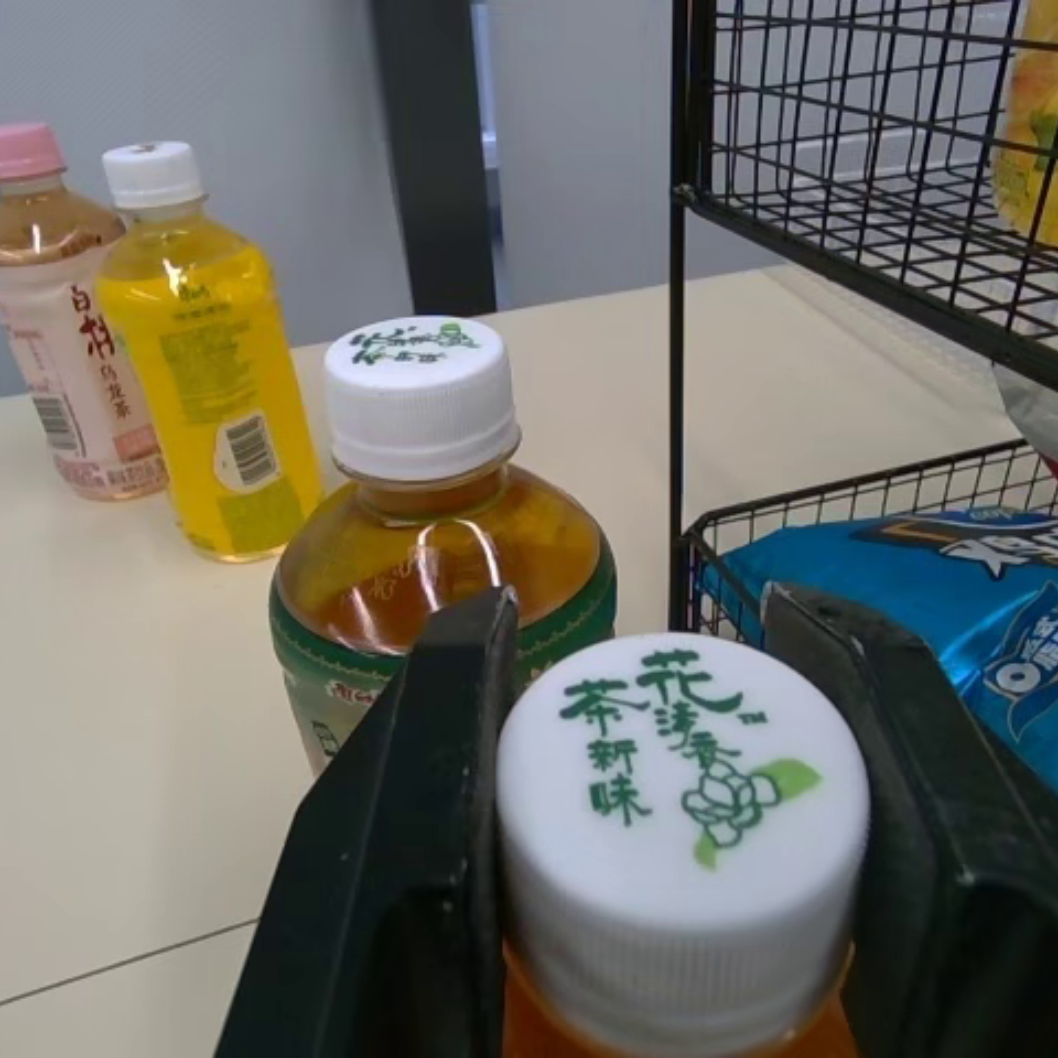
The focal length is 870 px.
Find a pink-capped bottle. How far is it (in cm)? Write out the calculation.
Pixel: (58, 333)
Edges: (26, 124), (88, 496)
Size in pixels = √((88 - 26)² + (496 - 124)²) = 377 px
Real size ≈ 15.3 cm
Depth = focal length × real size / size in pixels = 870 × 15.3 / 377 = 35.3 cm
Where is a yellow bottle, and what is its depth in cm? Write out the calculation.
Pixel: (212, 364)
Edges: (146, 143), (264, 558)
Size in pixels = √((264 - 146)² + (558 - 143)²) = 431 px
Real size ≈ 15.4 cm
Depth = focal length × real size / size in pixels = 870 × 15.4 / 431 = 31.1 cm
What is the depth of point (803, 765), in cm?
6.7
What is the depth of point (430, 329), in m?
0.140
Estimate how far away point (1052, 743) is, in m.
0.157
